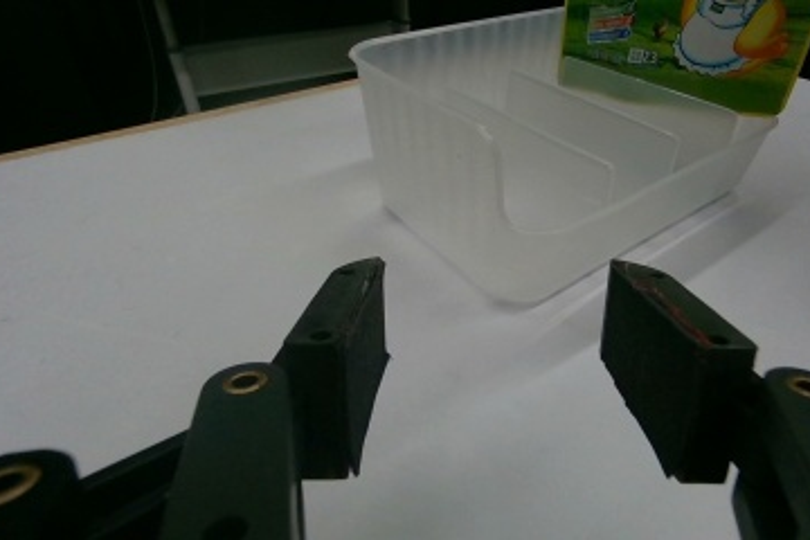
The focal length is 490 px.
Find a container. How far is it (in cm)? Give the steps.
Location: (538, 172)
Endpoints: (382, 184), (735, 114)
Size in the image = √((735 − 382)² + (184 − 114)²) = 360 px
Real size ≈ 20.5 cm
Distance from the camera = focal length × real size ÷ size in the image = 490 × 20.5 ÷ 360 = 27.9 cm
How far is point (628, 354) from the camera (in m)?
0.092
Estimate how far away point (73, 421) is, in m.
0.185
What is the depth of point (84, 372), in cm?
20.3
